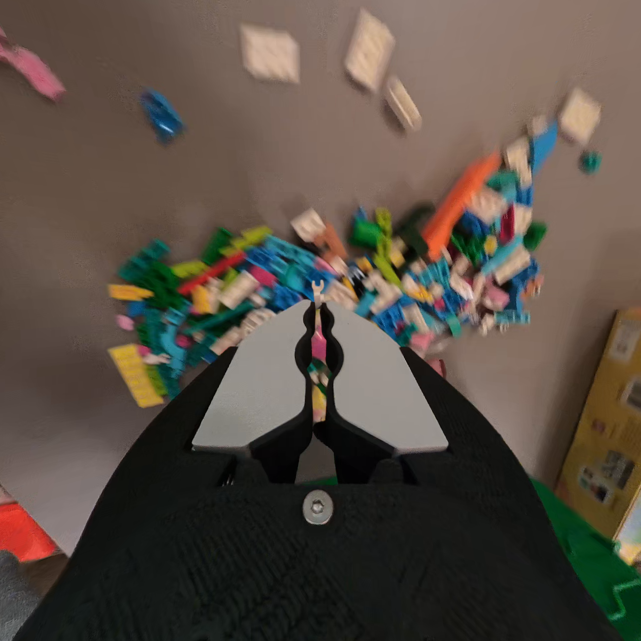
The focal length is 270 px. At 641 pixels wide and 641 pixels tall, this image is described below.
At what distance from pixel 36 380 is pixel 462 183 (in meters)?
0.312

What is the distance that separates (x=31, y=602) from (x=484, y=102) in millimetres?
436

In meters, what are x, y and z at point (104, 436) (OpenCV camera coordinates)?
(-0.164, 0.089, 0.205)

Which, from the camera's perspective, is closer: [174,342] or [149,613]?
[149,613]

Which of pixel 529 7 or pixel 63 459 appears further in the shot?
pixel 63 459

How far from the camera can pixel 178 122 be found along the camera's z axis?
0.141 meters

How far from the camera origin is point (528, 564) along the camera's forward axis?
0.043 metres

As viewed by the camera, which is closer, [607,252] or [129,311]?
[129,311]

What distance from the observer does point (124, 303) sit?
0.568ft

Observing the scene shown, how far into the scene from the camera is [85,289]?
0.167m

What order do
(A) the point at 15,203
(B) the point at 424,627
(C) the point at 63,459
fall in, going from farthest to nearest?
(C) the point at 63,459, (A) the point at 15,203, (B) the point at 424,627

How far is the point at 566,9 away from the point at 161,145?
240mm

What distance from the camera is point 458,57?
0.153 m

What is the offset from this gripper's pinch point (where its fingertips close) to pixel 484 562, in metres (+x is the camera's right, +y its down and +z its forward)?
(0.027, 0.047, -0.101)

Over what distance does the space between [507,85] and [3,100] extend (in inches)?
10.64

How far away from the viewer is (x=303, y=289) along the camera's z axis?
0.181 meters

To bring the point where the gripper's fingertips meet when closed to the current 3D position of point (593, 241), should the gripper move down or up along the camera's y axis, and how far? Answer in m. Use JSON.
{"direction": "up", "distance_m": 0.054}

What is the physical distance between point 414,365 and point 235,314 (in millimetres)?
118

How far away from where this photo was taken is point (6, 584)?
17.7 centimetres

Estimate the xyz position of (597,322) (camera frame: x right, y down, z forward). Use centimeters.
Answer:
(24.8, 0.2, 24.1)

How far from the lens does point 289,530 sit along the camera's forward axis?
47 mm

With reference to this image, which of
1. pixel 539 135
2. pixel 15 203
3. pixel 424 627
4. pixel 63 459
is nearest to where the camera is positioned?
pixel 424 627

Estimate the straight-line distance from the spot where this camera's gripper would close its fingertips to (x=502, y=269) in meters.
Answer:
0.144

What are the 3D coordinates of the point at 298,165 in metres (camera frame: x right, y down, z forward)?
(-0.013, -0.092, 0.161)

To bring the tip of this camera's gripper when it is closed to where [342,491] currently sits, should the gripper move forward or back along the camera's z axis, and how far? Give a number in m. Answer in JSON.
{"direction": "back", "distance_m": 0.092}

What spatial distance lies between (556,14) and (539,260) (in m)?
0.143

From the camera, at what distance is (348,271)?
18.2 centimetres
